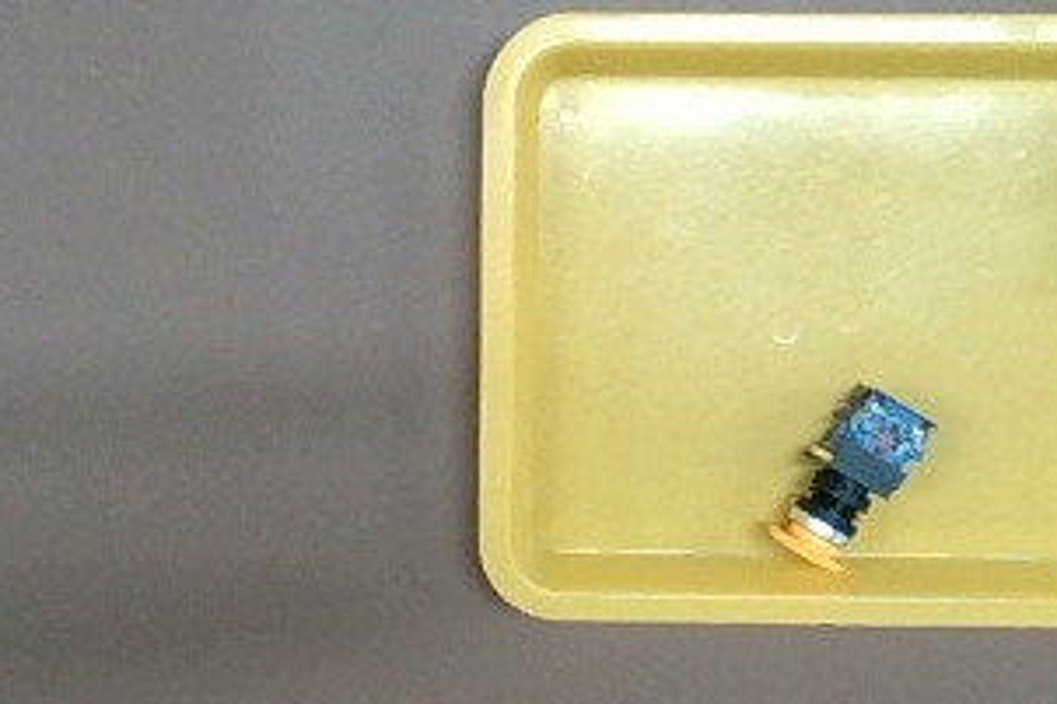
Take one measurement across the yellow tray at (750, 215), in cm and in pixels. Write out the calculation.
True span ≈ 26.0 cm
Opposite edges: (882, 19), (882, 621)
Span in pixels = 621 − 19 = 602 px
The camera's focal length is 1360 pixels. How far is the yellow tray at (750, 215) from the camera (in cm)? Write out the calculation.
Depth = focal length × true span ÷ span in pixels = 1360 × 26.0 ÷ 602 = 58.7 cm
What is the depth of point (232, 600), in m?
0.648
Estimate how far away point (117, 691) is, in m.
0.660
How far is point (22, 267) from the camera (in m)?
0.616
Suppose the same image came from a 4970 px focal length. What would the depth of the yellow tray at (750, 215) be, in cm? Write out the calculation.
Depth = focal length × true span ÷ span in pixels = 4970 × 26.0 ÷ 602 = 214.7 cm
